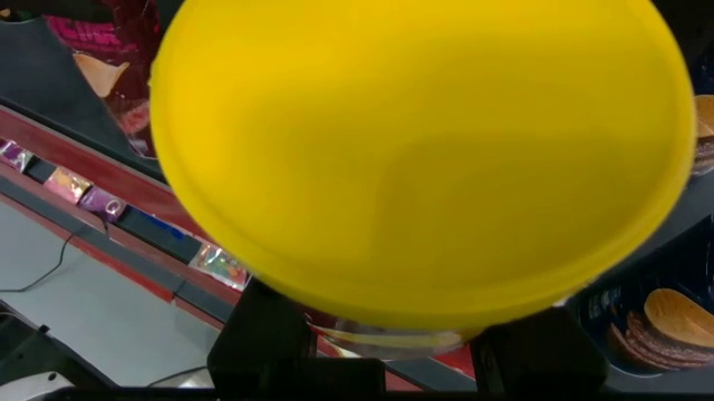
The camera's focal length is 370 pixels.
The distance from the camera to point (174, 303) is 44.1 in.
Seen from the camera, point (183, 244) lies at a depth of 29.6 in.
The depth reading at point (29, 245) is 51.0 in.
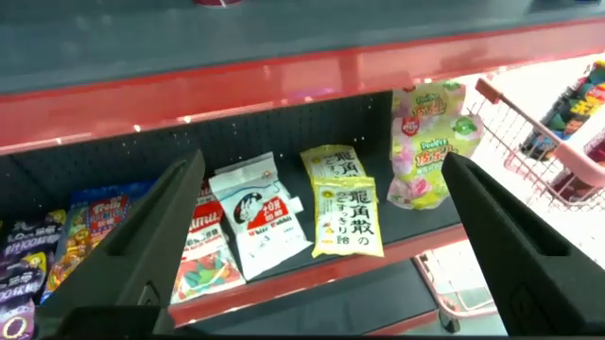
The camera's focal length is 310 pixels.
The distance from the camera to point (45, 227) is 23.6 in.
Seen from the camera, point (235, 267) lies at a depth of 21.7 in.
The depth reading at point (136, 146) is 24.1 in.
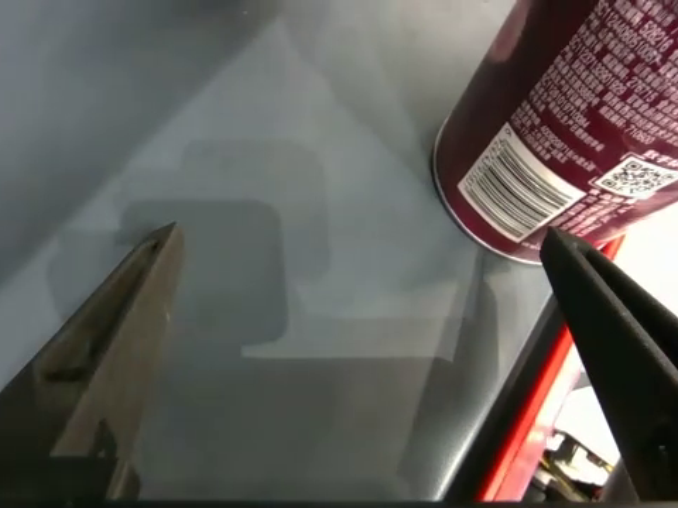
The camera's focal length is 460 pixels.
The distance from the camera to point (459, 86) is 6.5 in.
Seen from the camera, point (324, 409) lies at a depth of 4.9 in.
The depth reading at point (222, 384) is 4.9 in.
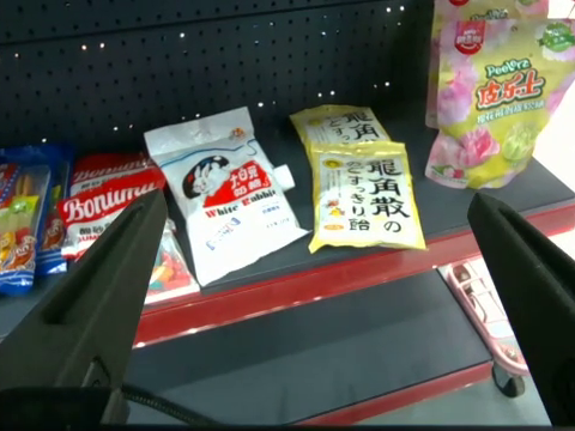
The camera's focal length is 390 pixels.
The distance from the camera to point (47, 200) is 18.7 in.
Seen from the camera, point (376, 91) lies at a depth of 25.7 in.
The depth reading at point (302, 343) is 30.5 in.
